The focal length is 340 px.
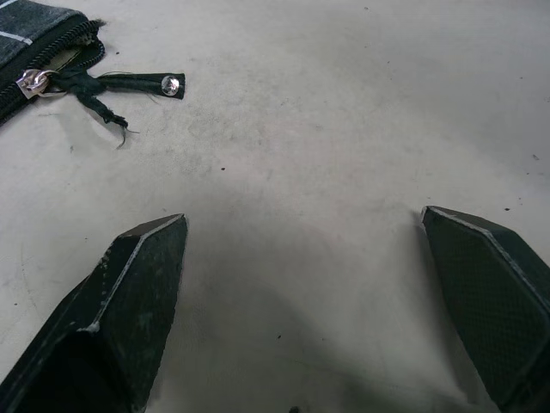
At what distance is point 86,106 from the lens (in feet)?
0.448

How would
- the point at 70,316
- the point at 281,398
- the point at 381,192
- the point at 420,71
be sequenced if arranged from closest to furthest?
1. the point at 70,316
2. the point at 281,398
3. the point at 381,192
4. the point at 420,71

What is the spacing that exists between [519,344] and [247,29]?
0.160 metres

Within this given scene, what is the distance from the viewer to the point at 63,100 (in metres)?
0.141

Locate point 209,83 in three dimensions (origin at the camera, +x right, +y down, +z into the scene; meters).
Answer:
(-0.028, -0.053, 0.144)

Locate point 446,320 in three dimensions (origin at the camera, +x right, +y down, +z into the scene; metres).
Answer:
(0.044, 0.029, 0.088)

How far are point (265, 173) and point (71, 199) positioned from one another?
2.64 inches

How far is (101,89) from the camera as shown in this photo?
143 millimetres

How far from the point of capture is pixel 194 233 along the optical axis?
0.108 metres

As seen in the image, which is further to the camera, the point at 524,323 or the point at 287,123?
the point at 287,123

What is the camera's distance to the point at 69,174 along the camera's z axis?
0.402 ft

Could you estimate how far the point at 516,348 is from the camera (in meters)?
0.063

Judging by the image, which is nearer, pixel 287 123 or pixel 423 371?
pixel 423 371

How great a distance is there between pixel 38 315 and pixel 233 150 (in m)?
0.079

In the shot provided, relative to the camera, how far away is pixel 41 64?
0.141 meters

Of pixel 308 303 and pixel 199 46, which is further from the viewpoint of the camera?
pixel 199 46

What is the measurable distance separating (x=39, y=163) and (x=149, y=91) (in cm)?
5.0

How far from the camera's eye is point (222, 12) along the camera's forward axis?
0.170m

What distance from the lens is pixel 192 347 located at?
0.088 metres

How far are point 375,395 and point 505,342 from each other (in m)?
0.031

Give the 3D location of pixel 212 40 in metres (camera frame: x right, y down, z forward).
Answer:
(-0.030, -0.080, 0.159)

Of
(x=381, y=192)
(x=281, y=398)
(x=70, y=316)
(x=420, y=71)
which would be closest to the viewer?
(x=70, y=316)

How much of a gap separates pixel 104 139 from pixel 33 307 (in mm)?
65
